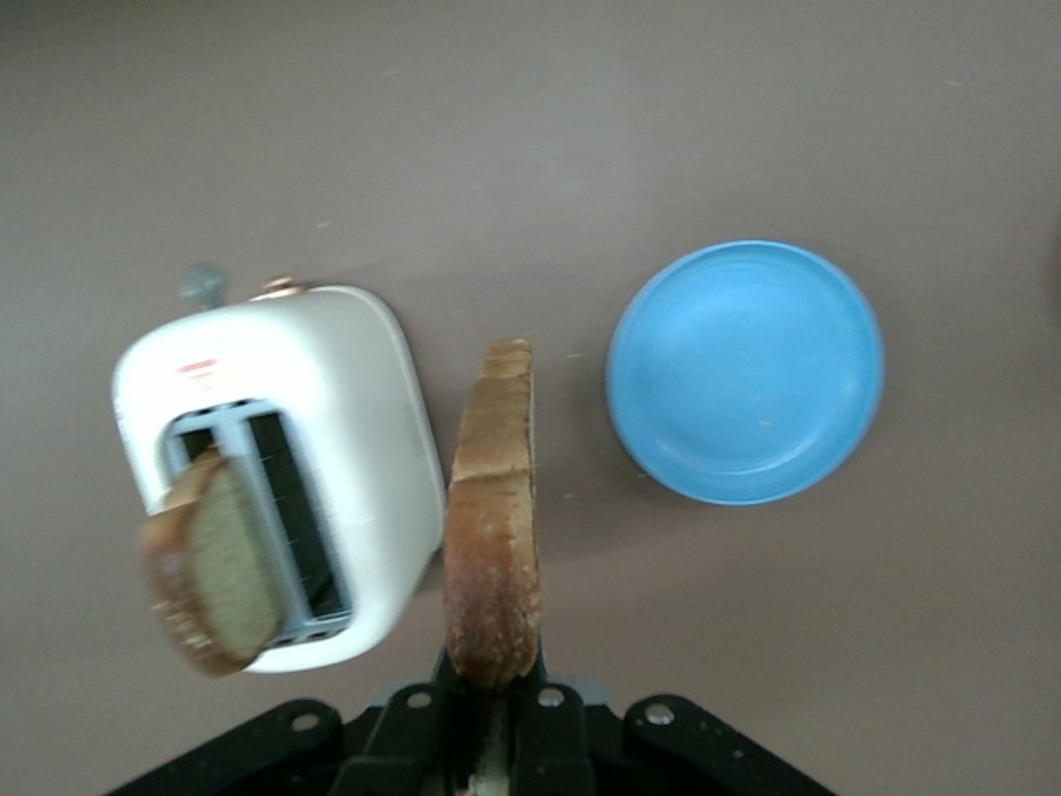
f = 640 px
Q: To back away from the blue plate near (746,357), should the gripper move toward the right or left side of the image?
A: left
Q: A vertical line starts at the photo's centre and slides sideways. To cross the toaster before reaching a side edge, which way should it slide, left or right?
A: left
